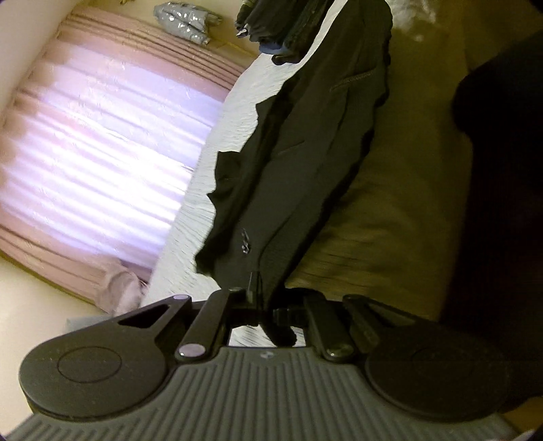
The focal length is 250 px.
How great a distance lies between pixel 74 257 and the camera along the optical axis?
1.518m

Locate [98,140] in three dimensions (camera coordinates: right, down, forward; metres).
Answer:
(-1.344, -0.612, 1.546)

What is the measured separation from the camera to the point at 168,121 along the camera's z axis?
1.782 meters

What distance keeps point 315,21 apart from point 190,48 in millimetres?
1618

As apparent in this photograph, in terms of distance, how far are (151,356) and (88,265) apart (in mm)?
2110

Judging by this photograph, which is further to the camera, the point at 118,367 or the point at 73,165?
the point at 73,165

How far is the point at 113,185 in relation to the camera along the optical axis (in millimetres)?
1633

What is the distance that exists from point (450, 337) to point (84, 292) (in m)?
2.204

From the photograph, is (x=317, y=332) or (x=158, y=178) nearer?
(x=317, y=332)

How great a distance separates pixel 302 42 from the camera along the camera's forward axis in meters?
0.682

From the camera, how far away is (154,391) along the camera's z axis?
0.044 m

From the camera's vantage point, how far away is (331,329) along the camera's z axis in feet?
0.248

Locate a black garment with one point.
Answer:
(305, 163)

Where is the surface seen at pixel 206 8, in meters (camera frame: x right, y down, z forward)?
(-0.546, -1.732, 1.480)

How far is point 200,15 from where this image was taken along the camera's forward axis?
59.37 inches

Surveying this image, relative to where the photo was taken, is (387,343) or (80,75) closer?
(387,343)

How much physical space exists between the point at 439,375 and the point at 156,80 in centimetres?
226.0

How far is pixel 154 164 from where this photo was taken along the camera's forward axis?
1.756m
